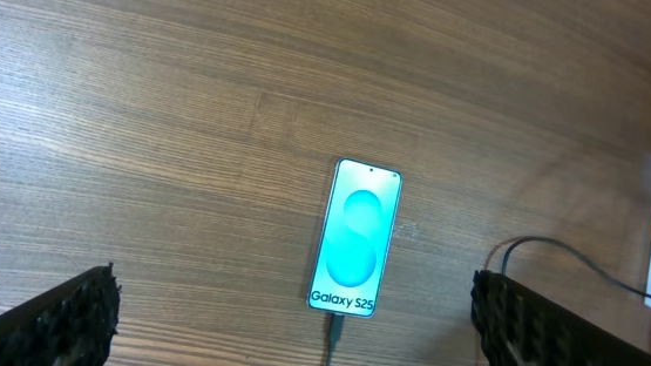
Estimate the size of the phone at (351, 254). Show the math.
Real size: about 14.6 cm
Opposite edges: (339, 312), (371, 164)
Apparent size = sqrt((371 - 339)^2 + (312 - 164)^2) = 151 px
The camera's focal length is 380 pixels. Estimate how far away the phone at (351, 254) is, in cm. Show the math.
Depth = focal length * real size / apparent size = 380 * 14.6 / 151 = 36.7 cm
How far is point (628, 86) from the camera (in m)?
0.49
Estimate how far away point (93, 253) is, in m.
0.32
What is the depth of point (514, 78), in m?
0.44
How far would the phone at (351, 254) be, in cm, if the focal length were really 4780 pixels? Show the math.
Depth = focal length * real size / apparent size = 4780 * 14.6 / 151 = 462.2 cm
